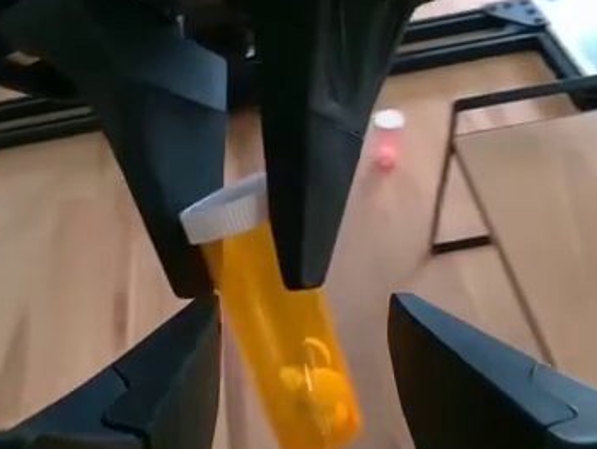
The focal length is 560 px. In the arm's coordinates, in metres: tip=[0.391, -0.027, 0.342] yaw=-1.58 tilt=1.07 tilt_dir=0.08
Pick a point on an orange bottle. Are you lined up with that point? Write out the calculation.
Orange bottle: pixel (301, 366)
Spot straight below the gripper: (322, 363)
Error right in the picture ≈ -0.005 m
Error up in the picture ≈ 0.000 m
Picture right, in the arm's axes = (cos(yaw), sin(yaw)) = (cos(-1.58), sin(-1.58)) = (-0.009, -1.000)
Picture up, in the arm's axes = (-sin(yaw), cos(yaw)) = (1.000, -0.009)
Move = error right * picture right + error up * picture up = -0.005 * (-0.009, -1.000) + 0.000 * (1.000, -0.009) = (0.000, 0.005) m
New position = tip + move = (0.391, -0.027) + (0.000, 0.005) = (0.391, -0.022) m
Length of the move = sqrt(0.000^2 + 0.005^2) = 0.005 m
Lined up (within 0.02 m)? 0.005 < 0.02, so yes
